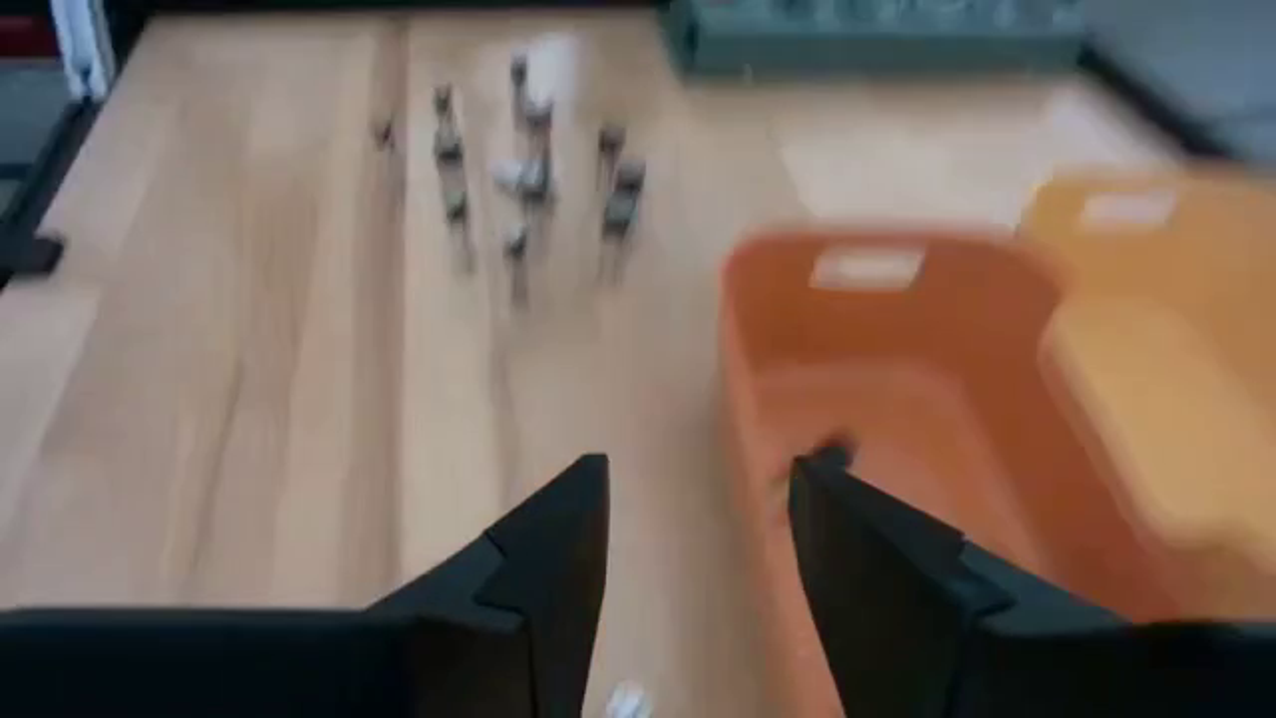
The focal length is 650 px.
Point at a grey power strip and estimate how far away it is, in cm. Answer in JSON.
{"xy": [732, 38], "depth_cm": 44.9}
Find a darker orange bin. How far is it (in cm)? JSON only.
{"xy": [884, 322], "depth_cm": 29.5}
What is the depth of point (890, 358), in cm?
30.8
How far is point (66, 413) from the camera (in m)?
0.27
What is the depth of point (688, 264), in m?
0.35
